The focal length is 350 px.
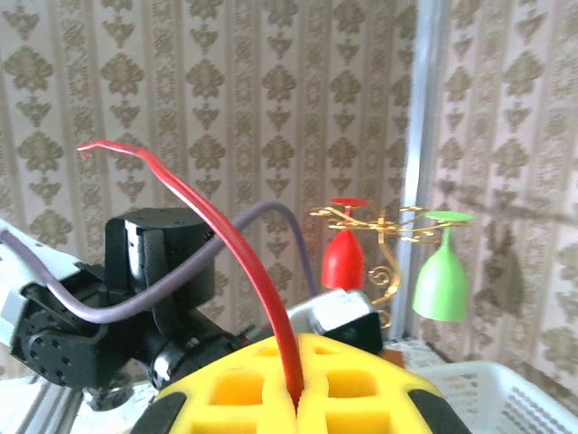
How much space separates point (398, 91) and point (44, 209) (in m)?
0.733

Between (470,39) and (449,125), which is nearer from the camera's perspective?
(470,39)

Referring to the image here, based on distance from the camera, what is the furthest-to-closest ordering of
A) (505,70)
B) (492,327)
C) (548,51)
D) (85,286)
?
(492,327) → (505,70) → (548,51) → (85,286)

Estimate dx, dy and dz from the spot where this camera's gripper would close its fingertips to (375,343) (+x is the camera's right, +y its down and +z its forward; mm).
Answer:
(52, 44, 129)

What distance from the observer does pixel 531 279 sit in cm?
56.2

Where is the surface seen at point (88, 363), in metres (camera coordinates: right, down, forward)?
(-0.129, 0.093, 0.222)

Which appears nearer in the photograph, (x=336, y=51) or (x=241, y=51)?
(x=241, y=51)

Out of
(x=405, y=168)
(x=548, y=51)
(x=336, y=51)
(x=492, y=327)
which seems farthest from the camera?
(x=405, y=168)

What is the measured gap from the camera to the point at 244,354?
0.255ft

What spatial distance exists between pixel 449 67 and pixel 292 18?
1.086ft

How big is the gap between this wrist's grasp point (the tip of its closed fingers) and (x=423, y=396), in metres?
0.039

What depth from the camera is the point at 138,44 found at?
609 mm

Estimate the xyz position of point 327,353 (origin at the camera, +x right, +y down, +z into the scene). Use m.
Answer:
(0.008, 0.031, 0.081)

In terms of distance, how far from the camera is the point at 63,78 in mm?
589

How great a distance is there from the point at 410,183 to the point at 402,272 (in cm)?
21.3

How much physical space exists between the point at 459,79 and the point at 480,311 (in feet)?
1.484

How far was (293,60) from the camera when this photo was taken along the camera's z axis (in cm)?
68.6

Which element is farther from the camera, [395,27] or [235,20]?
[395,27]

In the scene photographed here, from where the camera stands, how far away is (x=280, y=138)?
0.713 m

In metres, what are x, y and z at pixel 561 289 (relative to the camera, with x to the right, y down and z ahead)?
(0.400, 0.108, 0.517)

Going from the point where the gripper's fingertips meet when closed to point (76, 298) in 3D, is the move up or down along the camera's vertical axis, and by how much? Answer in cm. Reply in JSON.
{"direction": "down", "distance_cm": 2.4}

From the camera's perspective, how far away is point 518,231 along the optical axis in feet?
1.908

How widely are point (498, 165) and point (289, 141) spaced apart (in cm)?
38.7

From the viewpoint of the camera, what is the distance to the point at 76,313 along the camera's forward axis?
0.739ft

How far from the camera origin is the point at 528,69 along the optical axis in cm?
54.9

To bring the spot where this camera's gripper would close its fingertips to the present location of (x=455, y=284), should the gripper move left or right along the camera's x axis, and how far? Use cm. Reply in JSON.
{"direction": "right", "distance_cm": 26.1}

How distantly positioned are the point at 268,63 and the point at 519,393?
2.280 feet
